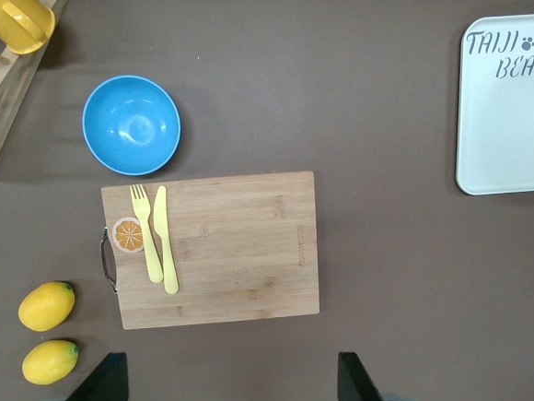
Measure the width of the orange seen at (127, 230) from the image. Use centimetres. -> about 4.4 cm
For a two-finger grasp, how wide is the blue bowl seen at (131, 117) in centimetres? -> about 13.4 cm
Give me the range from the camera to the blue bowl seen at (131, 117). Use centimetres. -> about 53.2 cm
